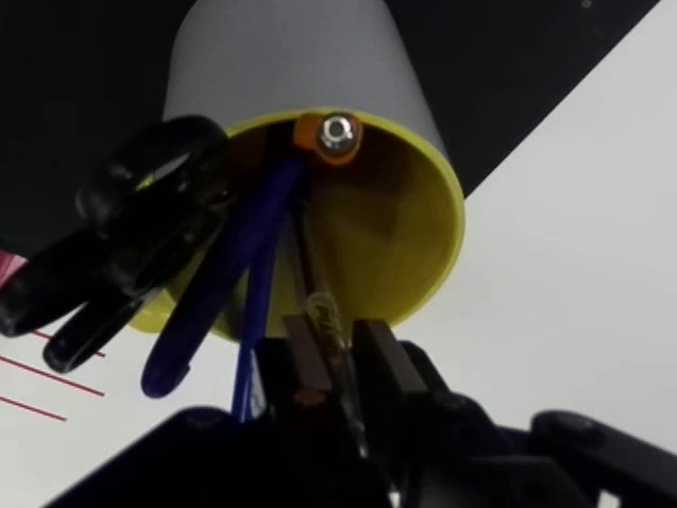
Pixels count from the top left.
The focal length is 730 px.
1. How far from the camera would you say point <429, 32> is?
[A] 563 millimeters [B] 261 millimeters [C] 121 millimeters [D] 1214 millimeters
[B]
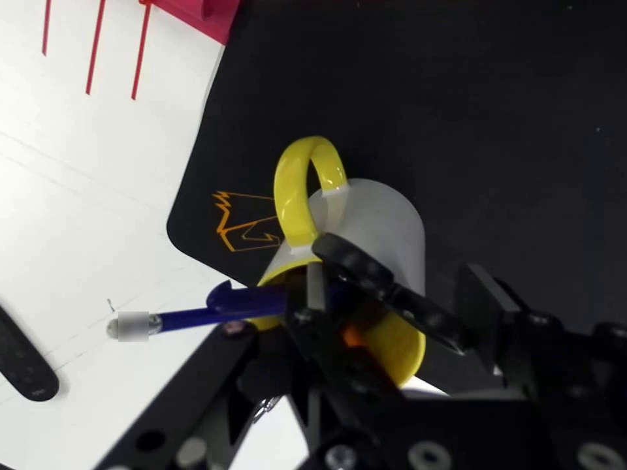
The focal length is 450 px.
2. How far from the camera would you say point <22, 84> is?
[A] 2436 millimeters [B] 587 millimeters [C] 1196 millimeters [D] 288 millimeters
[D]
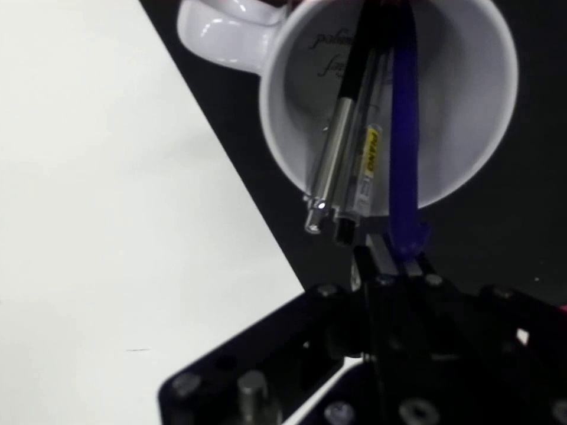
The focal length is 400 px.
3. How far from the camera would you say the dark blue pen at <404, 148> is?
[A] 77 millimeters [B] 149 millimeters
[B]
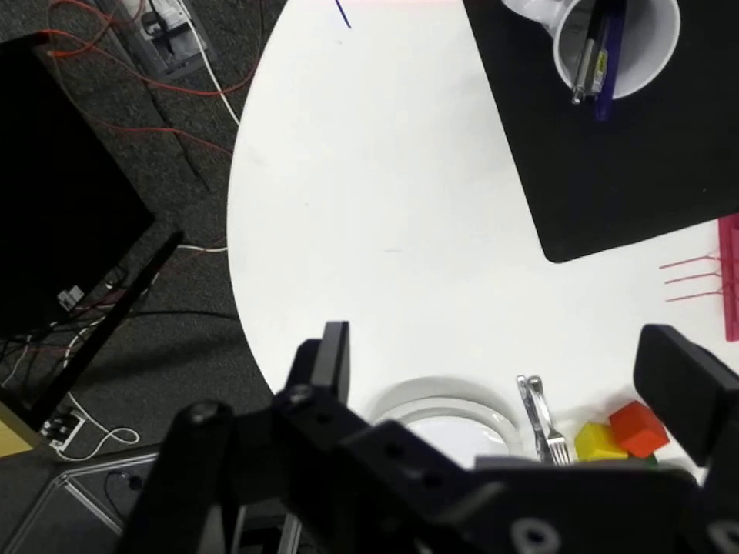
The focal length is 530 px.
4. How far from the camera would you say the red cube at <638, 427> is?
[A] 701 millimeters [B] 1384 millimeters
[A]
